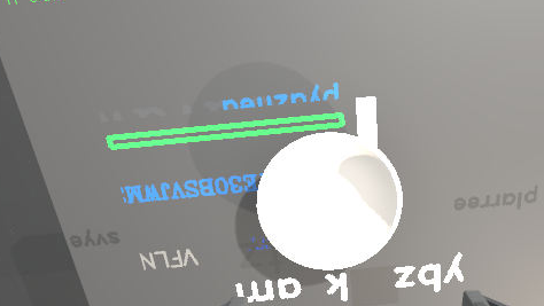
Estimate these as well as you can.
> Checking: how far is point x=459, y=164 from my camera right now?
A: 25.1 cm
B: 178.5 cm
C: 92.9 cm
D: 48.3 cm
A
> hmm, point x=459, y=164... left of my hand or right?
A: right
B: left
A
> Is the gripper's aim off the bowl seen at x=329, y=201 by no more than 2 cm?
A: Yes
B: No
A
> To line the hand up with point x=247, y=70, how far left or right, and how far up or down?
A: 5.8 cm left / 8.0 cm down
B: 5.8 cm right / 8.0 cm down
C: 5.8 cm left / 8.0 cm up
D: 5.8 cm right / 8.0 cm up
C
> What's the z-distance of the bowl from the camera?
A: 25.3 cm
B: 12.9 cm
A
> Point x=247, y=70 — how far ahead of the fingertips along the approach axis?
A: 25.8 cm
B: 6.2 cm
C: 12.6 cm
C
